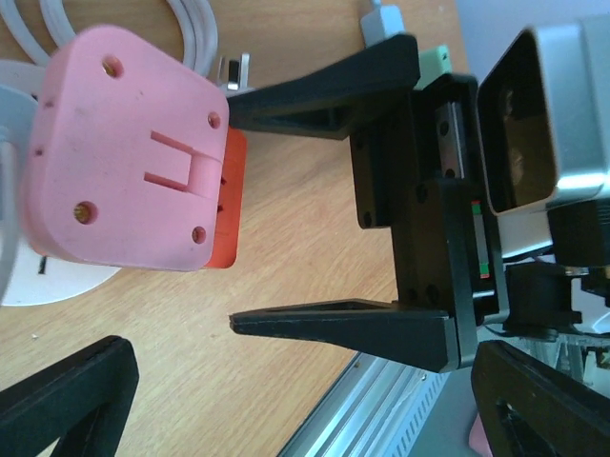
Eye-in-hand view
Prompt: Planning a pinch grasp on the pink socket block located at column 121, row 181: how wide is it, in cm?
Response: 5.5

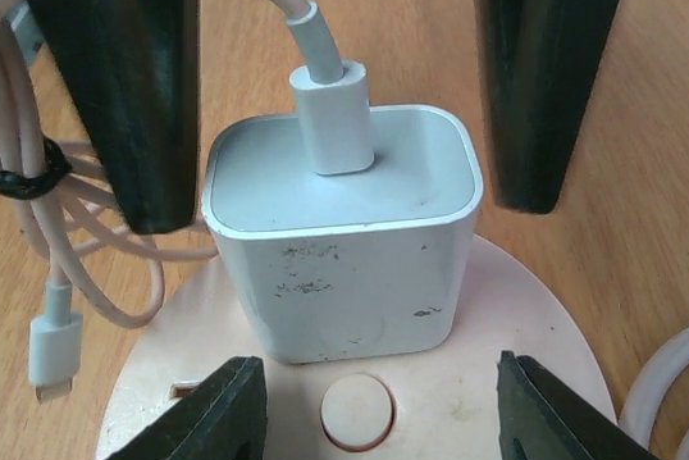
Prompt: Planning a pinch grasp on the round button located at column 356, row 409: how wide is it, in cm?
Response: 1.4

